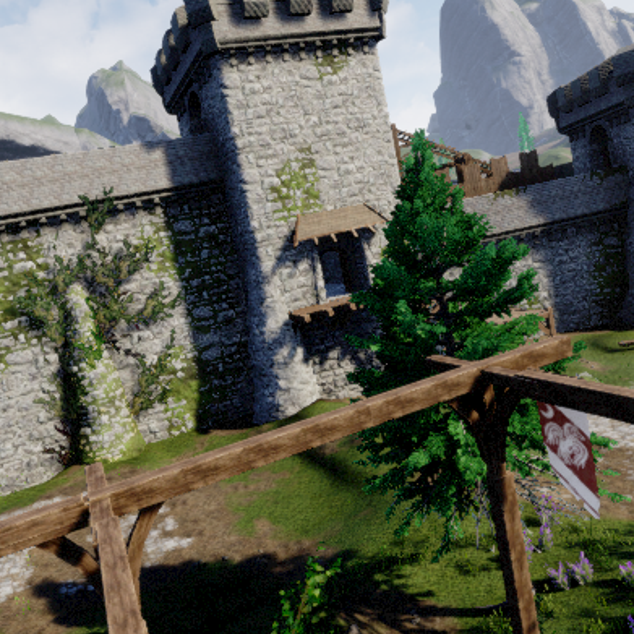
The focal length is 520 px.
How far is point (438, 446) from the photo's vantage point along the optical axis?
1129 centimetres

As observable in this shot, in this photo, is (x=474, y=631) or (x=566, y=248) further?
(x=566, y=248)

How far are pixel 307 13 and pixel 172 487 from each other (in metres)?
27.4

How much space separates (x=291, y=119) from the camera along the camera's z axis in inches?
1090

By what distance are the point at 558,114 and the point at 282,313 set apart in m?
30.2

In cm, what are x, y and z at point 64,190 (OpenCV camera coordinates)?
(-1304, -654, 2482)

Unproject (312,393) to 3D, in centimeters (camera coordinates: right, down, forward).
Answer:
(-45, 409, 2877)

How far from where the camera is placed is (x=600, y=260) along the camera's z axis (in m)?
37.7

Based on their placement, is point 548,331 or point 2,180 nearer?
point 2,180

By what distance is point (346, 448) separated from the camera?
2348cm

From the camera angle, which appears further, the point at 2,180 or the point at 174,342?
the point at 174,342

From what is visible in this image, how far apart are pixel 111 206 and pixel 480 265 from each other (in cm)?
2111

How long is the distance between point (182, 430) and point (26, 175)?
630 inches

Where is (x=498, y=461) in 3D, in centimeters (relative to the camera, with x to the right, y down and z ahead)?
(284, 230, 901)

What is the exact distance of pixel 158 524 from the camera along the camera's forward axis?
66.4 ft

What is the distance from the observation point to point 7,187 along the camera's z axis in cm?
2358

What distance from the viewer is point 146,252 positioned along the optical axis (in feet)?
89.2

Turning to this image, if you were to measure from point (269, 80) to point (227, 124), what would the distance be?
3.36 m

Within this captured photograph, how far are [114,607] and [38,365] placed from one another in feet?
81.3

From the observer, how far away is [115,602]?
415cm

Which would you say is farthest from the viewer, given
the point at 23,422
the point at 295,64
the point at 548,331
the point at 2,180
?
the point at 548,331

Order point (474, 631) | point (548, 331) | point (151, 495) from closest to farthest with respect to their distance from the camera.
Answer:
point (151, 495)
point (474, 631)
point (548, 331)

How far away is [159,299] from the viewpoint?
27941 mm
